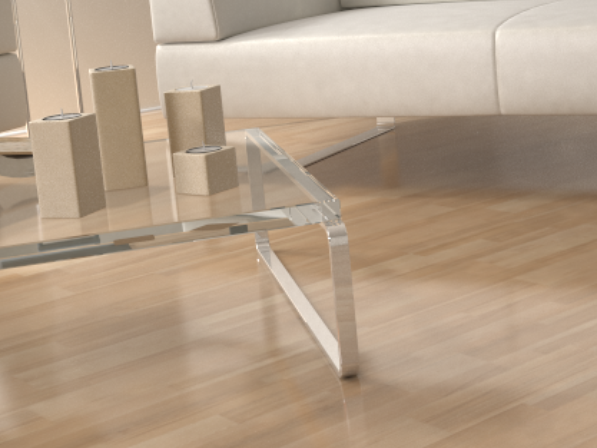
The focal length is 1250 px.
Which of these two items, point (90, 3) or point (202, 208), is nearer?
point (202, 208)

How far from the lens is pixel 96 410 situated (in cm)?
178

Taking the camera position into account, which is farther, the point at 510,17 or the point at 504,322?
the point at 510,17

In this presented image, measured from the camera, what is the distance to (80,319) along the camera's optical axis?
2.20m

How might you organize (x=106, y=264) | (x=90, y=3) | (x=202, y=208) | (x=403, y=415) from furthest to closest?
(x=90, y=3), (x=106, y=264), (x=202, y=208), (x=403, y=415)

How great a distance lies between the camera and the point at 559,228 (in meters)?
2.44

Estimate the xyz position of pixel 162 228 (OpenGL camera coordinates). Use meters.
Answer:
(-0.18, 0.00, -1.70)

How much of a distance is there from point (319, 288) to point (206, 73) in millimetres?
952

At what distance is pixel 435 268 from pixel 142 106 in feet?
8.63

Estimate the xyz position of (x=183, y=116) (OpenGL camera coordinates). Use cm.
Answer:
(-18, 17, -197)

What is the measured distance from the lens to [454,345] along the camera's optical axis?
1.85 meters

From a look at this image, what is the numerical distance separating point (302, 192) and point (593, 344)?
0.47m

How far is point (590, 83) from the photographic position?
8.35ft

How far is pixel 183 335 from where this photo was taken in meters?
2.05

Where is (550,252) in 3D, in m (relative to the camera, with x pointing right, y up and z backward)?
(0.46, -0.05, -2.28)

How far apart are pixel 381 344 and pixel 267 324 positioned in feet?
0.77

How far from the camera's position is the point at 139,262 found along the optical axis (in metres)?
2.53

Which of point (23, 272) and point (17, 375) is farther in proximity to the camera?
point (23, 272)

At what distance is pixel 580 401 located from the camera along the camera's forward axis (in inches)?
62.7

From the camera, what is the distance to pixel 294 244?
254 centimetres

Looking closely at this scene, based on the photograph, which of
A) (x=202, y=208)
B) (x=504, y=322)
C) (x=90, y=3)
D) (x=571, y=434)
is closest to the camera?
(x=571, y=434)

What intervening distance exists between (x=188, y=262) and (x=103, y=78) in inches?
25.6

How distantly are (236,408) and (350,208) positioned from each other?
1141 millimetres
